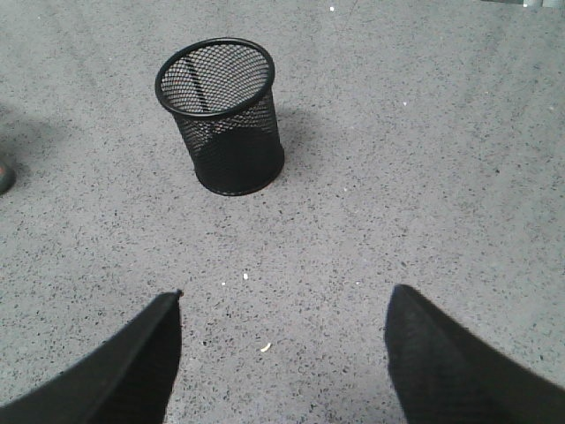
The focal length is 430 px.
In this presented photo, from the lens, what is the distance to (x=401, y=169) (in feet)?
1.219

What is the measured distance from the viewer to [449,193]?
0.351 metres

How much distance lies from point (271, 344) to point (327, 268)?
0.069 meters

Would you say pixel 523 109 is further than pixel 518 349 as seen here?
Yes

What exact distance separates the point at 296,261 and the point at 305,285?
0.021 m

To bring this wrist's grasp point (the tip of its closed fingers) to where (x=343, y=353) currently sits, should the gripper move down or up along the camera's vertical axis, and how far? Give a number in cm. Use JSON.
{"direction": "down", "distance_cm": 6.8}

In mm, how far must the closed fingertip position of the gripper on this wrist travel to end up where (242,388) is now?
187

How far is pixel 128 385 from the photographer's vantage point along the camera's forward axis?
77 mm

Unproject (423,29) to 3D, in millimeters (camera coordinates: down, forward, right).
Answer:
(-191, 481, 152)

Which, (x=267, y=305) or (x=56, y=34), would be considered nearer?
(x=267, y=305)

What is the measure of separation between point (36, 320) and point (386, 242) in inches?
10.54

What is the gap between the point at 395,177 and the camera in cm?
36.7

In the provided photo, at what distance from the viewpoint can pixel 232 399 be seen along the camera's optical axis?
0.277 meters

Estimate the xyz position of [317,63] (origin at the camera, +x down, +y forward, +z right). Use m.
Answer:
(-0.150, 0.467, 0.034)

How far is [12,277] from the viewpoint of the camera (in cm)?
34.7

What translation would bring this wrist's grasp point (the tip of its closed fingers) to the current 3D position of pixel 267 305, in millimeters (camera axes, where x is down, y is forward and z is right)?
(42, 194, -14)

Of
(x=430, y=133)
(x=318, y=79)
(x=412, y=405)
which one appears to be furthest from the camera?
(x=318, y=79)

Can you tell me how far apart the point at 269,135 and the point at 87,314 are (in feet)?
0.629

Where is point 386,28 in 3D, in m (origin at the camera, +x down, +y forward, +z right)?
(-0.196, 0.490, 0.113)

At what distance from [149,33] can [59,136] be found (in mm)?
181

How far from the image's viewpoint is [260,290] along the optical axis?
31.9cm

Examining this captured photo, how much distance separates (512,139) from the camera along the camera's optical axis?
14.86 inches

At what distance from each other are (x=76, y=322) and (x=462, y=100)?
1.248ft

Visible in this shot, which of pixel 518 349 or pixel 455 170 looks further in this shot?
pixel 455 170

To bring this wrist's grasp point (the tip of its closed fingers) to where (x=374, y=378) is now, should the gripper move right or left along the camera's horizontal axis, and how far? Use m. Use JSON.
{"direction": "right", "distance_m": 0.056}

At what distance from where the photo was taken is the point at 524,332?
28.2cm

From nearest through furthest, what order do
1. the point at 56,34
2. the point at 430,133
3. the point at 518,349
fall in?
1. the point at 518,349
2. the point at 430,133
3. the point at 56,34
